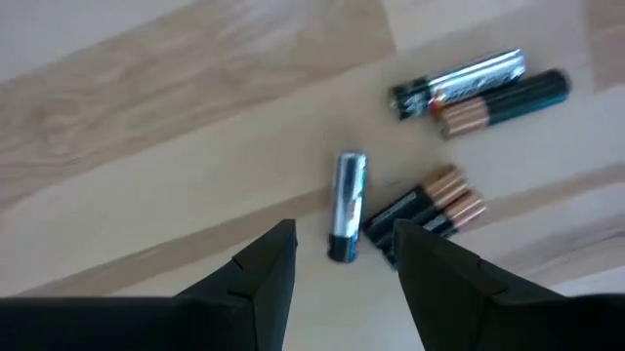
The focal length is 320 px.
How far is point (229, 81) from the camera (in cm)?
13.5
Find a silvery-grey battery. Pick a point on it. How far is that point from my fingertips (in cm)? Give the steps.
Where the fingertips would meet: pixel (344, 234), depth: about 11.0 cm
Silvery-grey battery: pixel (350, 178), depth: about 13.8 cm
Forward = object depth - fingertip depth = 13.8 - 11.0 = 2.8 cm
Right of the fingertips: about 0.5 cm
Down from the fingertips: about -1.9 cm
Straight-line distance = sqrt(forward^2 + right^2 + down^2) = sqrt(2.8^2 + 0.5^2 + (-1.9)^2) = 3.4 cm
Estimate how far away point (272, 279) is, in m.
0.071
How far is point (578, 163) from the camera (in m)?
0.137
